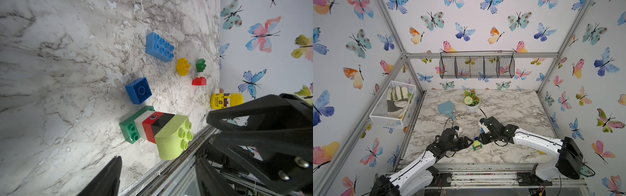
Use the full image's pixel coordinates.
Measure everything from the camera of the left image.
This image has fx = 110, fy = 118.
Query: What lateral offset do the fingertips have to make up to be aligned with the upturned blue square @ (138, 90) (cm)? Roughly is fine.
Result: Left 3 centimetres.
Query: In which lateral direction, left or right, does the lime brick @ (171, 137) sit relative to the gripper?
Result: Right.
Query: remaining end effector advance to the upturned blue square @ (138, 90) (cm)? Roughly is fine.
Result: 10 centimetres.
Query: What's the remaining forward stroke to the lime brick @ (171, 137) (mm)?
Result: 24 millimetres.
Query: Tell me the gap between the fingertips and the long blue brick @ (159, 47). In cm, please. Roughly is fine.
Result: 19 centimetres.
